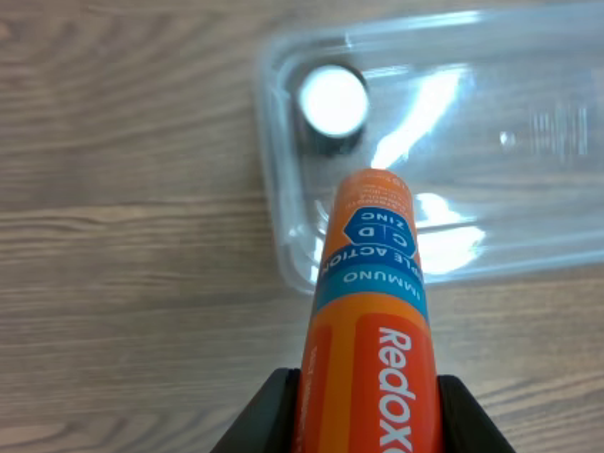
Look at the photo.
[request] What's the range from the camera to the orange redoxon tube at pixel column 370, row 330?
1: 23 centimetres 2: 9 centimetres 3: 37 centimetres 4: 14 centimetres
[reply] 2: 9 centimetres
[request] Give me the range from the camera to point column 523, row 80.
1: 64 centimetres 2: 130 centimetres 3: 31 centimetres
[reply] 3: 31 centimetres
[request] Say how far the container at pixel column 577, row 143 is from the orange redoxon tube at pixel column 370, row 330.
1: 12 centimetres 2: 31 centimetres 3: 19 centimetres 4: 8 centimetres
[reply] 2: 31 centimetres
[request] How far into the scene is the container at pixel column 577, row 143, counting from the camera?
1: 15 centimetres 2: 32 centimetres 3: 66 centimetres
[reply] 2: 32 centimetres
